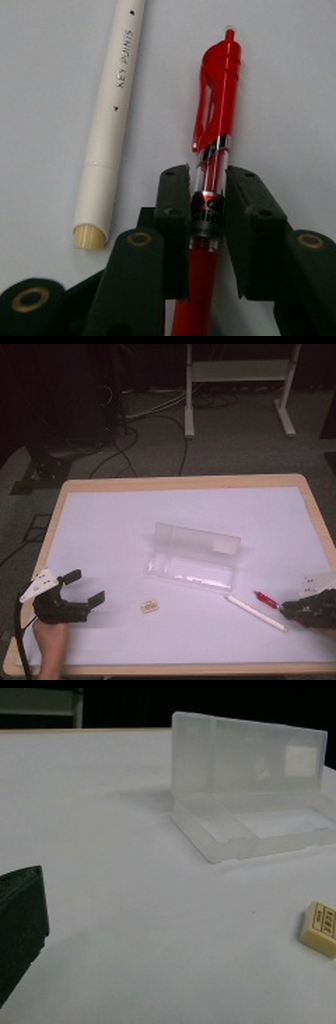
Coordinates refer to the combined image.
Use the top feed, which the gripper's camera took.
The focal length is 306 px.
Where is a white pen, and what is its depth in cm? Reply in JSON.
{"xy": [111, 112], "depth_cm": 11.6}
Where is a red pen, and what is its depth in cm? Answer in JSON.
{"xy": [219, 84], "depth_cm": 12.0}
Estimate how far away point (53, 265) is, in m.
0.106
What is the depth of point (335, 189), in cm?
11.4
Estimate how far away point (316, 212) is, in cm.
11.1
